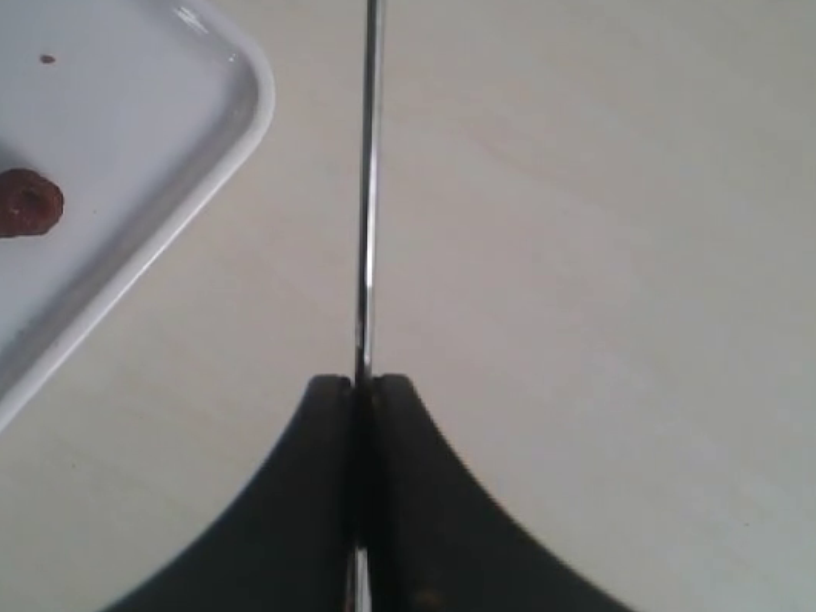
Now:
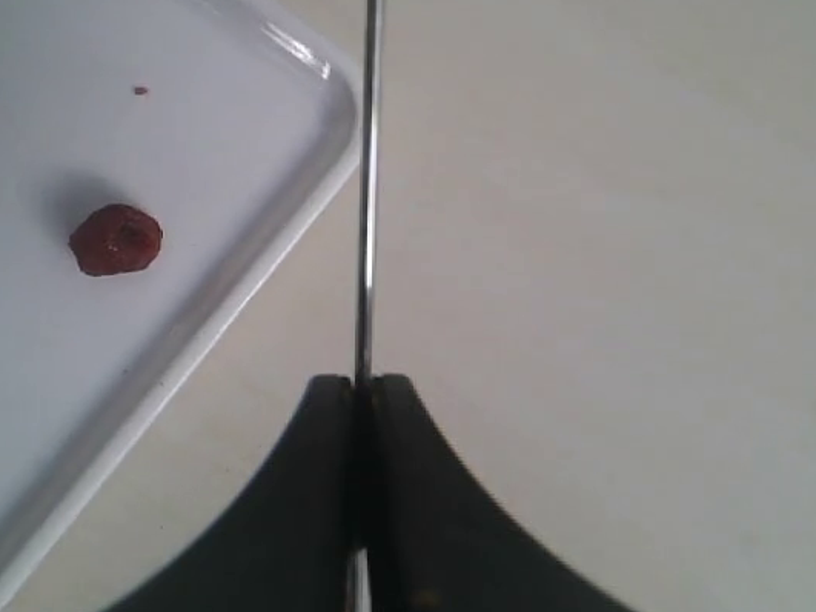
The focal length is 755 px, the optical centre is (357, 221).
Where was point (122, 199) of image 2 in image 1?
[25, 164]
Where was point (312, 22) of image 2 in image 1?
[221, 6]
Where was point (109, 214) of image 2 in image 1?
[11, 178]
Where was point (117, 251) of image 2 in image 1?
[18, 214]
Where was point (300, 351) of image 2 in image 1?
[194, 317]
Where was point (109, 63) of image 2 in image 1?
[17, 31]
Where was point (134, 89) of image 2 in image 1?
[41, 57]
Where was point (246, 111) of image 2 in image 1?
[153, 87]
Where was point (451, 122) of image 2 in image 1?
[347, 110]
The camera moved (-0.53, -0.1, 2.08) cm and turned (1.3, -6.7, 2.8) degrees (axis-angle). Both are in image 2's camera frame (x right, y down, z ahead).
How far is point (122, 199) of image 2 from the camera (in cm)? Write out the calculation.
Match in image 1: (25, 164)
Lens distortion: small
With the camera's turn undone = (25, 164) rotated by (-1.3, 6.7, -2.8) degrees = (124, 197)
Disparity in x = 124 − 122 = 2 px, too small to triangulate
Depth ≈ 26.8 cm
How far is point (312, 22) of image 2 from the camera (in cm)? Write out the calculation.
Match in image 1: (221, 6)
Lens distortion: small
With the camera's turn undone = (221, 6) rotated by (-1.3, 6.7, -2.8) degrees = (302, 32)
Disparity in x = 302 − 312 = -10 px
Pixels from centre = 302 − 357 = -55 px
Depth = (focal length × move right − pixels from centre × move ahead) / disparity = (755 × (-0.53) − (-55) × 2.08) / (-10) = (-400.15 − (-114.4)) / (-10) = -285.75 / (-10) = 28.6 cm
